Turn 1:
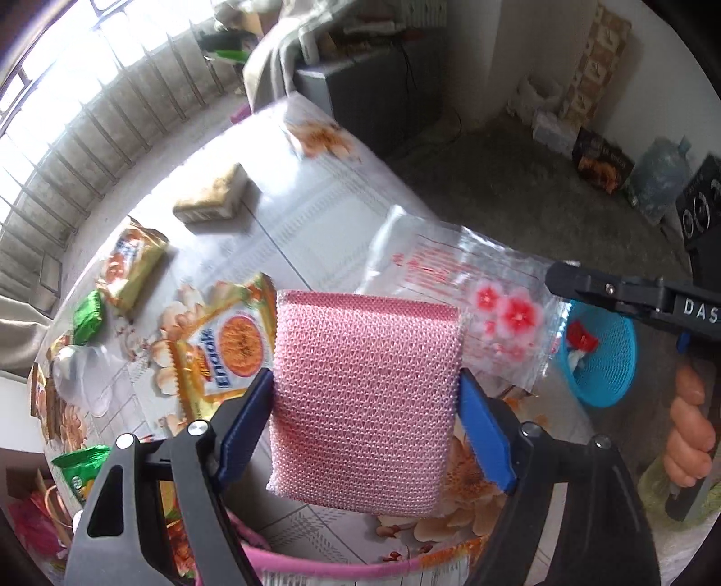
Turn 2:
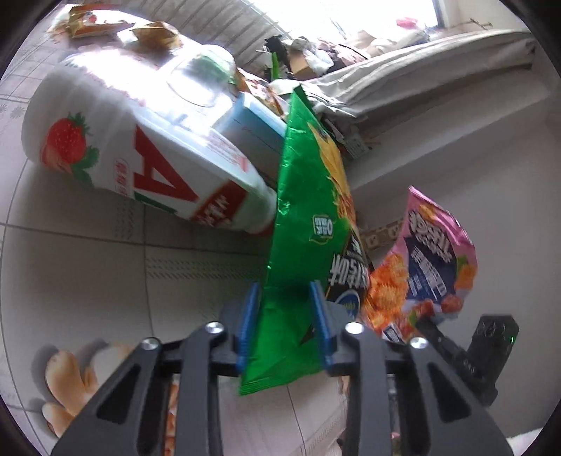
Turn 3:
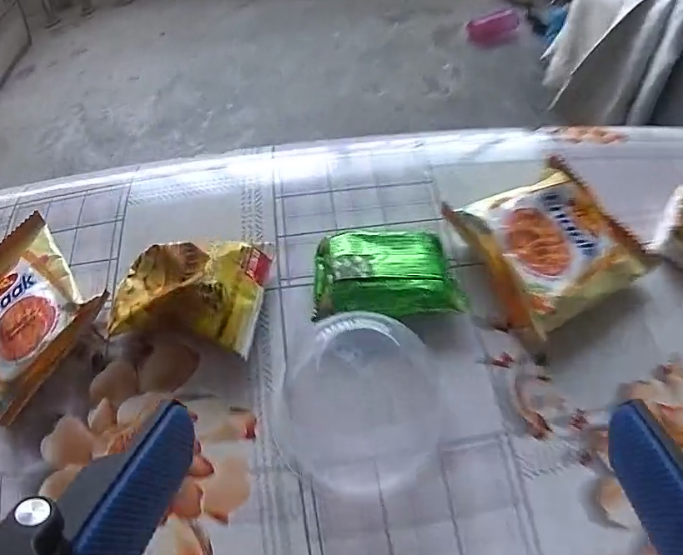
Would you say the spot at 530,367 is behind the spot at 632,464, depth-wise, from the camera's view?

yes

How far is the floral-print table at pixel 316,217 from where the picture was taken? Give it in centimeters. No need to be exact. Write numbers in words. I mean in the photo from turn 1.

twenty-two centimetres

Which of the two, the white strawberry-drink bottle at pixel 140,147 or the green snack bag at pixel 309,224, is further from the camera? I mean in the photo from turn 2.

the green snack bag

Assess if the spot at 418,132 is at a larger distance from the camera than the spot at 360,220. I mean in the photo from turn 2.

no

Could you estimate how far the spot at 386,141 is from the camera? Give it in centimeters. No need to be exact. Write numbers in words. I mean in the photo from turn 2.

one hundred eighteen centimetres

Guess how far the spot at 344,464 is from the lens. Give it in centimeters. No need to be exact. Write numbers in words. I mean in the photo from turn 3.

twenty-two centimetres

